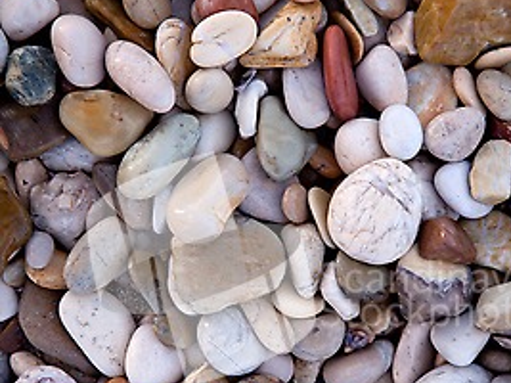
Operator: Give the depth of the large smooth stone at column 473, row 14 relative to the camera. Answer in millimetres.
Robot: 524 millimetres
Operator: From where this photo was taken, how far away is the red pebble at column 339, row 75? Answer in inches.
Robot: 21 inches
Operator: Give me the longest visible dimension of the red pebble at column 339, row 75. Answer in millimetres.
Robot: 38 millimetres
